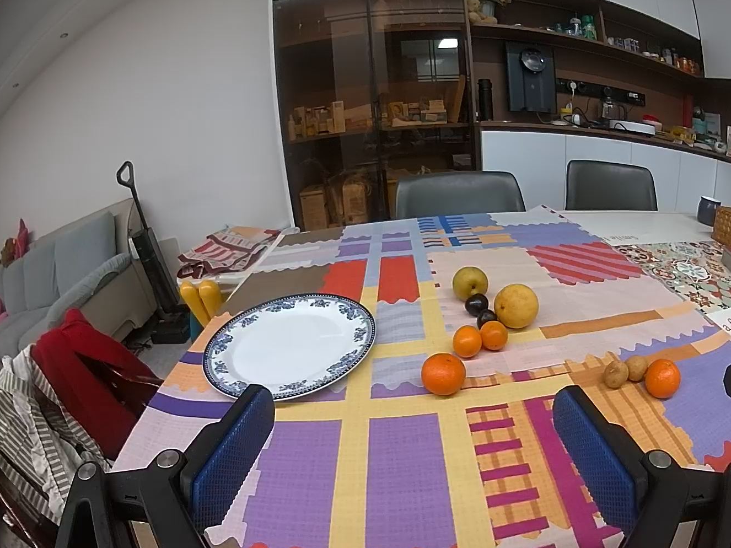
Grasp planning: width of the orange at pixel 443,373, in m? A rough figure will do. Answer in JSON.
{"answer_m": 0.04}
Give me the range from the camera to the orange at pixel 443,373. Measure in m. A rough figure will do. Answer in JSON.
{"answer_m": 0.29}
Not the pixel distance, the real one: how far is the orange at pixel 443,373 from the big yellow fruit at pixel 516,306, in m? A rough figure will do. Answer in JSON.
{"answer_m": 0.13}
